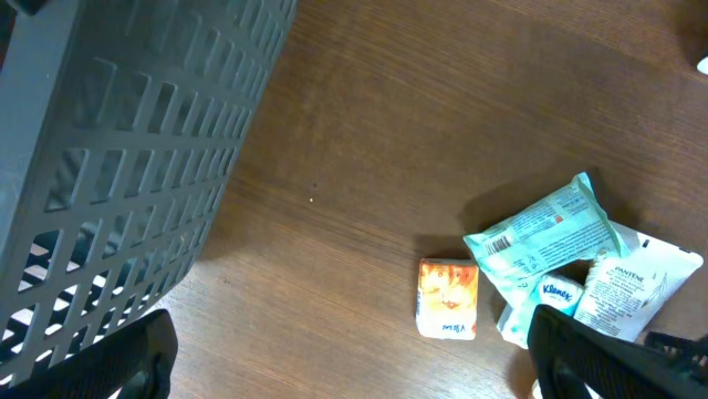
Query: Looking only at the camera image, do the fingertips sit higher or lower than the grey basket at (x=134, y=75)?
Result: Lower.
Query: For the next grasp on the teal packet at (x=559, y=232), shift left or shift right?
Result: Right.
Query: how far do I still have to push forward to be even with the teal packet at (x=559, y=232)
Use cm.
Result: 20.3 cm.
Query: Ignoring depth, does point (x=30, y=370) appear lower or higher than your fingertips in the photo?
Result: Lower.
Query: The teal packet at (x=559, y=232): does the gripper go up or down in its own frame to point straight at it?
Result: Down.
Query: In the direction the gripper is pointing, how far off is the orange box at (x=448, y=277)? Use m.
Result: 0.205 m.
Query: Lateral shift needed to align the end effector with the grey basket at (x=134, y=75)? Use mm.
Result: Left: 98 mm.
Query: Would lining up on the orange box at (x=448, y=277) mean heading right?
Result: Yes.
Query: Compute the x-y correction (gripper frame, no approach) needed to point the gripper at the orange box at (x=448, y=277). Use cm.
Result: Right: 8.8 cm, then down: 14.5 cm.
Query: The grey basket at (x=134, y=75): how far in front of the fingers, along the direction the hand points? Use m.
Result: 0.096 m.
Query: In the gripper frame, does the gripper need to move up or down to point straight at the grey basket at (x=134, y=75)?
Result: Up.
